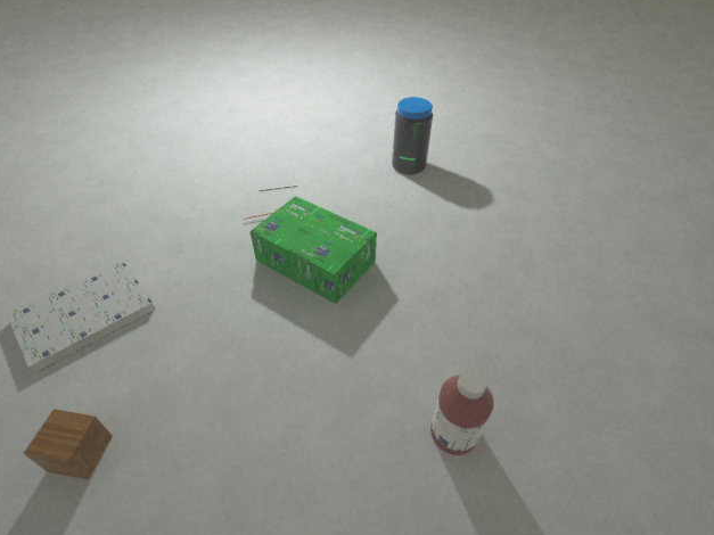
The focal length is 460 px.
Along the optical axis, the point at (221, 260) is offset behind the cube at (68, 444) by 28.7 centimeters.
Along the optical axis, the jar at (411, 134) is offset behind the bottle at (461, 412) by 41.5 centimeters.
Along the optical axis, the point at (666, 84) is offset behind the point at (517, 318) by 59.7 centimeters.
